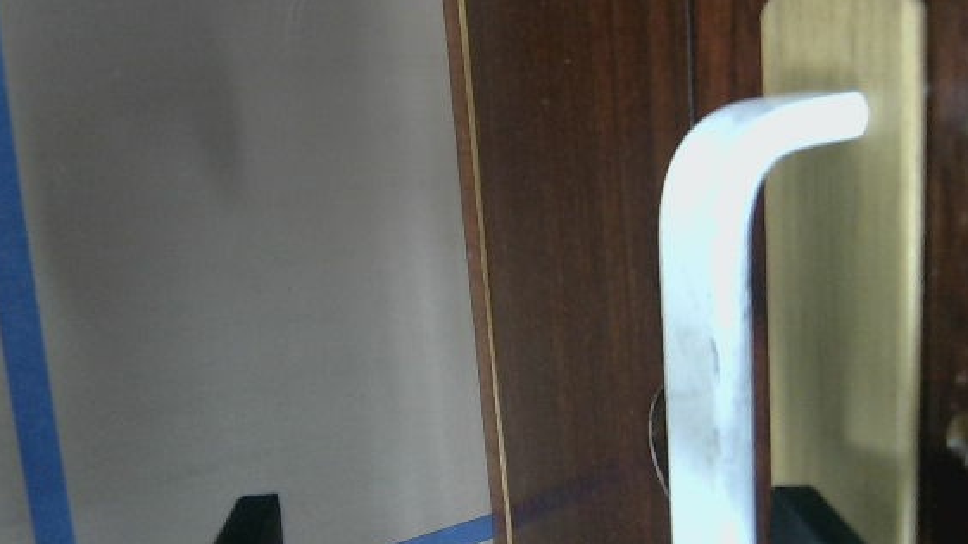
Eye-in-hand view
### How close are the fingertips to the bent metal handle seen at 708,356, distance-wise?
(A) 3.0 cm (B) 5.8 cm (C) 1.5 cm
B

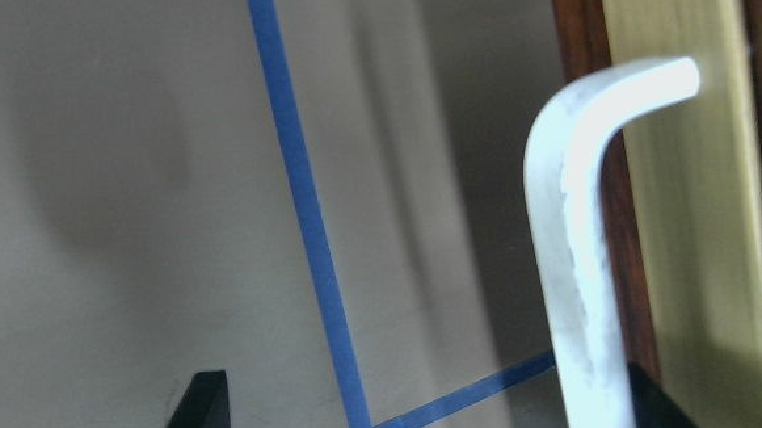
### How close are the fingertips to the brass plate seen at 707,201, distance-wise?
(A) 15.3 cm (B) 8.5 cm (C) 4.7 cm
B

